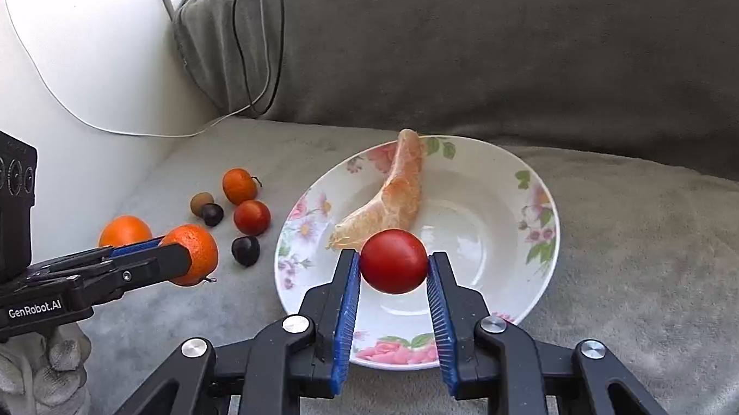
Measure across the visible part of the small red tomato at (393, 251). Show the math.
Real span ≈ 2.3 cm
Edge pixels: (393, 229), (393, 293)
Apparent span = 293 - 229 = 64 px
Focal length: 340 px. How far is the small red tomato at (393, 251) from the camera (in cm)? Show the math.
Distance = focal length × real span / apparent span = 340 × 2.3 / 64 = 12.2 cm
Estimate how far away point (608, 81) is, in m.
0.218
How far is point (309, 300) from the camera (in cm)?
9.0
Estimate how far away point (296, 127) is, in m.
0.391
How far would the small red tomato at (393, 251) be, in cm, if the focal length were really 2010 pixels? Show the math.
Distance = focal length × real span / apparent span = 2010 × 2.3 / 64 = 72.2 cm
